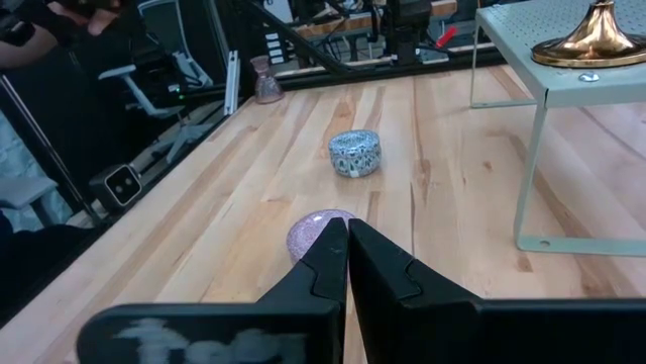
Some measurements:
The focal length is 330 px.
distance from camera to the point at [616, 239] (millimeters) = 251
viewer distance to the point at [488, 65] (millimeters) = 637
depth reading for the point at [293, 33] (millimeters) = 699
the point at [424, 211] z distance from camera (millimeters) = 321
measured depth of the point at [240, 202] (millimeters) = 397
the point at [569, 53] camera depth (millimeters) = 205
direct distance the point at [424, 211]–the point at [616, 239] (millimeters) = 146
